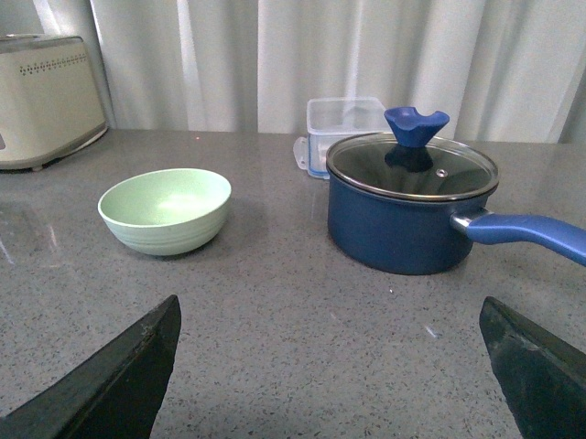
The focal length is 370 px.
### Starting from the centre of the picture, which direction leads toward the cream toaster, right or left?
A: right
B: left
B: left

### Would the centre of the photo get closer to the green bowl at x=166, y=212 if the green bowl at x=166, y=212 were nudged slightly rightward?
A: no
B: yes
B: yes

### If the cream toaster were pushed directly toward the centre of the photo, which way would it move in the image, right or left?
A: left
B: right
B: right

